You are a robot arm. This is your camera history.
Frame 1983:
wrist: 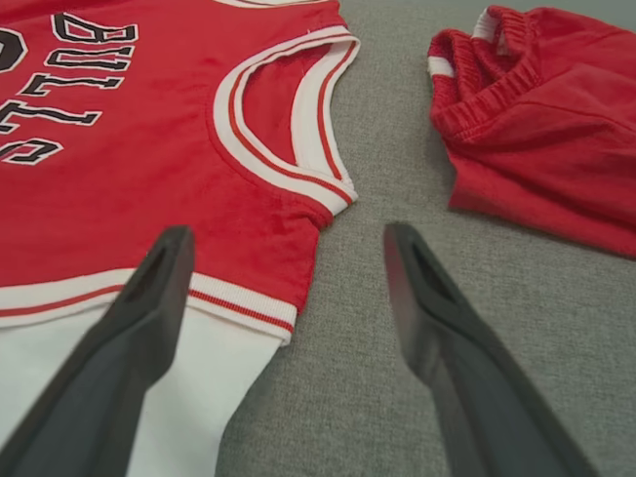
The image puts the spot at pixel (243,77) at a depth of 0.268 m.
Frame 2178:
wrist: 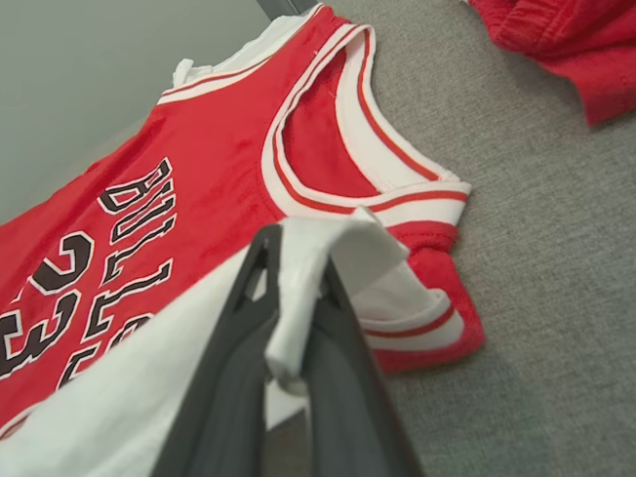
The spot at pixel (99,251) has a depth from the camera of 0.281 m.
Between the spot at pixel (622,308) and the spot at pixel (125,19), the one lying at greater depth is the spot at pixel (125,19).
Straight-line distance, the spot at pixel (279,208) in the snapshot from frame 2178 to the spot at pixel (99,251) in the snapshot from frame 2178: 0.134 m.
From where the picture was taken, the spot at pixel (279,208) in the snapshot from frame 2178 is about 0.217 m away.
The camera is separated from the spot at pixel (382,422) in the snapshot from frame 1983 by 0.181 m.
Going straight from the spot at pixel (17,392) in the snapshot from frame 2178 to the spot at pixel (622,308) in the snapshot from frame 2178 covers 0.273 m.
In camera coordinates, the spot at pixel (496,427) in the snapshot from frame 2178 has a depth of 0.140 m.
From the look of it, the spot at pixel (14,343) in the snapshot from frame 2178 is 0.271 m from the camera.
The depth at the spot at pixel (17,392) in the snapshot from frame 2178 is 0.247 m.
